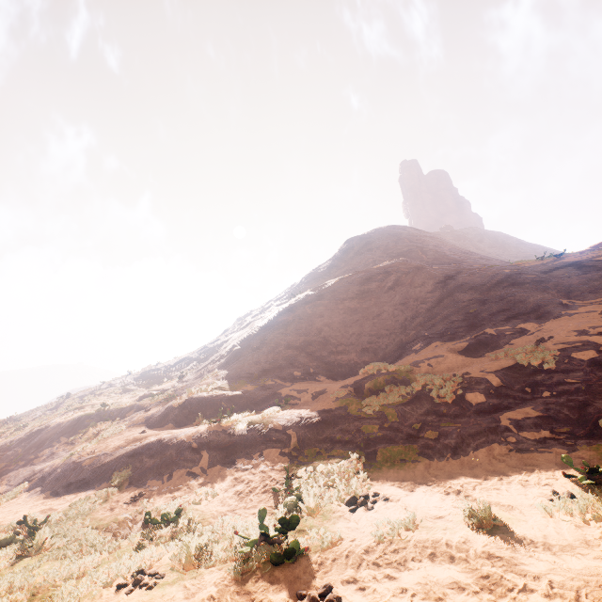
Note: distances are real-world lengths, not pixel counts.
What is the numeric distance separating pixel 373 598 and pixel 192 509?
5507 mm

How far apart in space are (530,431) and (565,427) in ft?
2.10

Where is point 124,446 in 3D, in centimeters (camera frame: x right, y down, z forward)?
(-725, 597, 1237)

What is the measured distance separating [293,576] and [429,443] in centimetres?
478

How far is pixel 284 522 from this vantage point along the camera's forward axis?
4641 millimetres

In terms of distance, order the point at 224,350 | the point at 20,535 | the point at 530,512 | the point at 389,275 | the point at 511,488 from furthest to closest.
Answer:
the point at 224,350 → the point at 389,275 → the point at 20,535 → the point at 511,488 → the point at 530,512

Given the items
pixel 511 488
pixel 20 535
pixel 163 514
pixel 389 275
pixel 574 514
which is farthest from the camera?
pixel 389 275

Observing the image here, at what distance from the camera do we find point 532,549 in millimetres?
3709

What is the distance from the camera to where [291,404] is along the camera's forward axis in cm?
1212

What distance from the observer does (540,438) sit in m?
6.47

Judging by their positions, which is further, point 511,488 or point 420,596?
point 511,488

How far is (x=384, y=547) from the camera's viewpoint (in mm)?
4336

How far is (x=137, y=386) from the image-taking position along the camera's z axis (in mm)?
30078

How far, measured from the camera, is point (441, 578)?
11.6 feet

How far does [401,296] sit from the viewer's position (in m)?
18.5

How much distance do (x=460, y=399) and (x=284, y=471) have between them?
523 cm

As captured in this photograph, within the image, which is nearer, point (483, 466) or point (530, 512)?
point (530, 512)

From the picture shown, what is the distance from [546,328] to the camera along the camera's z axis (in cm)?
1064

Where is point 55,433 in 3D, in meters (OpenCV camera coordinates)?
(-15.48, 8.35, 19.02)

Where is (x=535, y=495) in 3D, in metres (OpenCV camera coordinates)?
(3.85, 3.18, 4.93)

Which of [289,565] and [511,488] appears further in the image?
[511,488]

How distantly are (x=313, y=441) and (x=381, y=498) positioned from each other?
10.5 feet

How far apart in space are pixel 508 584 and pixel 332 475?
4459 millimetres
